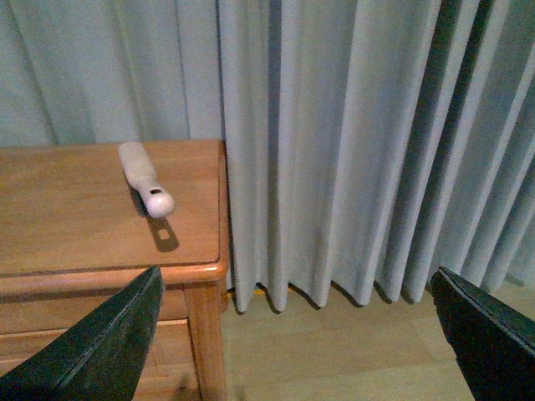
Is the brush handle within a radius of 20 cm around the gripper fingertips? Answer in JSON. Answer: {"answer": false}
